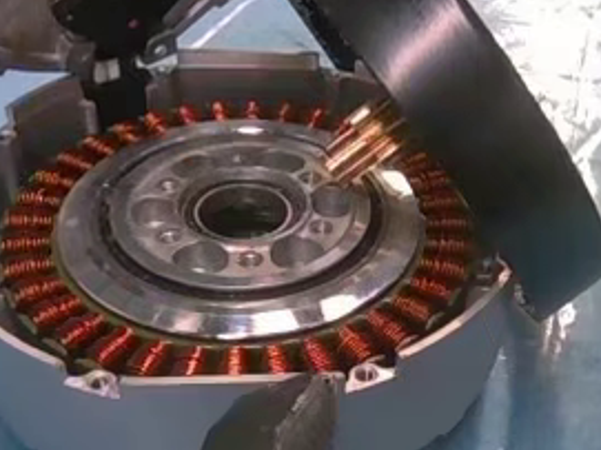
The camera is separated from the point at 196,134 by 16.2cm.
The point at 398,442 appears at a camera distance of 12.6cm.
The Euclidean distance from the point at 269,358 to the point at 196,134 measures 5.5cm.
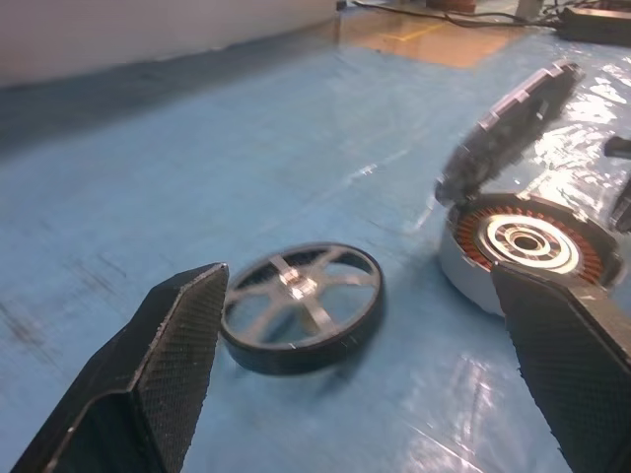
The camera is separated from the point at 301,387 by 18.1cm.
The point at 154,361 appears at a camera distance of 6.3cm.
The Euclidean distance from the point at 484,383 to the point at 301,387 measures 8.7cm.
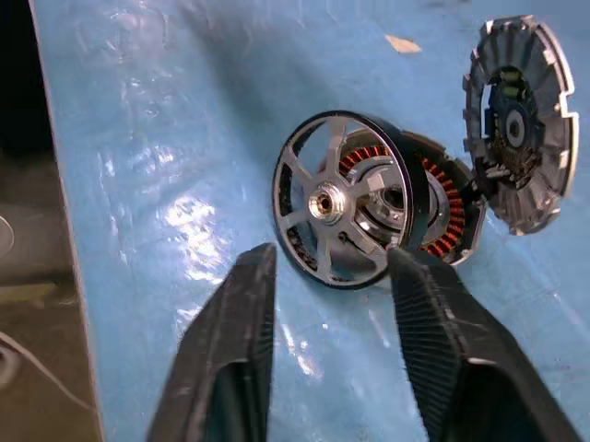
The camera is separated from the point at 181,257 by 19.8cm.
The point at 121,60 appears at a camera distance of 27.5cm.
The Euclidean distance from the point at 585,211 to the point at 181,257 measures 26.2cm.
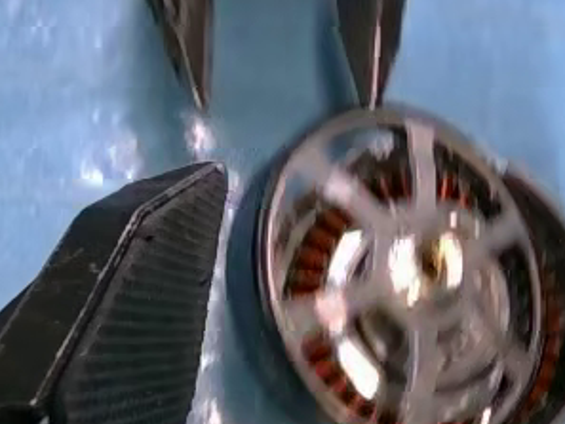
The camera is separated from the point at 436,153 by 20.1cm.
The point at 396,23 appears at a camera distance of 19.1cm.
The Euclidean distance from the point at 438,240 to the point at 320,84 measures 7.9cm.
